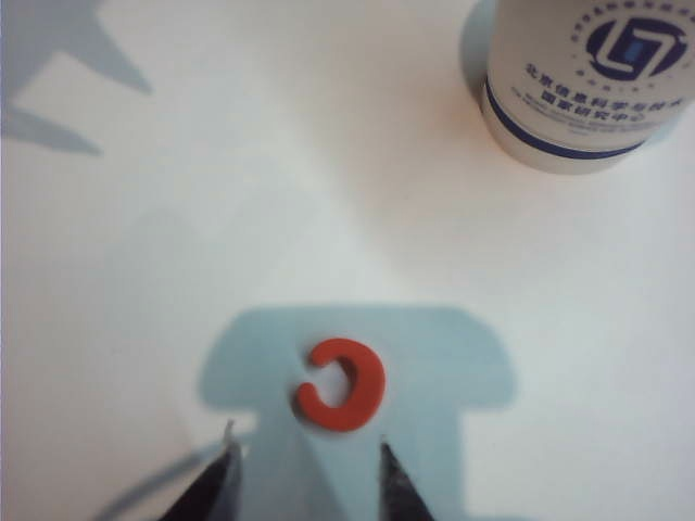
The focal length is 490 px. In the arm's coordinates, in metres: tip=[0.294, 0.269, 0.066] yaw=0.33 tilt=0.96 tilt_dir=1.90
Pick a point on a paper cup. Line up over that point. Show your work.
Paper cup: at (582, 86)
Spot straight below the gripper: (319, 456)
Offset right in the image ≈ 0.061 m
Offset up in the image ≈ 0.080 m
Image right, in the arm's axes = (cos(yaw), sin(yaw)) = (cos(0.33), sin(0.33)) = (0.946, 0.324)
Image up, in the arm's axes = (-sin(yaw), cos(yaw)) = (-0.324, 0.946)
Move = offset right × image right + offset up × image up = 0.061 × (0.946, 0.324) + 0.080 × (-0.324, 0.946) = (0.032, 0.095) m
New position = tip + move = (0.294, 0.269) + (0.032, 0.095) = (0.326, 0.364) m
Distance to move = √(0.032² + 0.095²) = 0.100 m
Lined up already (within 0.02 m)? 0.100 ≥ 0.02, so no
